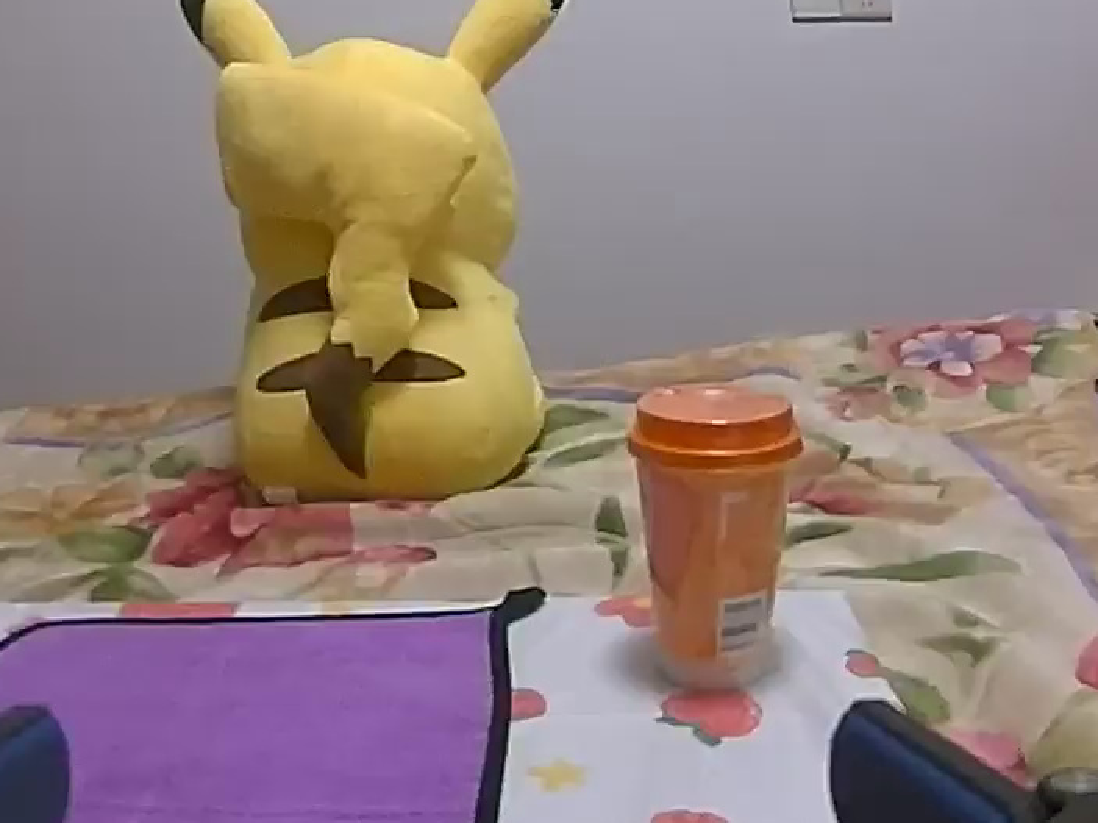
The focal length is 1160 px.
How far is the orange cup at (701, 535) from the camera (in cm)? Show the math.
Physical size: about 6.4 cm
Opposite edges: (645, 535), (781, 535)
Apparent size = 781 - 645 = 136 px
Distance from the camera = focal length * physical size / apparent size = 1160 * 6.4 / 136 = 54.6 cm
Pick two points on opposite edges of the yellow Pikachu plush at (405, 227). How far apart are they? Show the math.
Physical size: about 35.9 cm
Opposite edges: (386, 42), (433, 497)
Apparent size = sqrt((433 - 386)^2 + (497 - 42)^2) = 457 px
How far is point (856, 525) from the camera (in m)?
0.76
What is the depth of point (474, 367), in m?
0.89
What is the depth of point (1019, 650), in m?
0.56
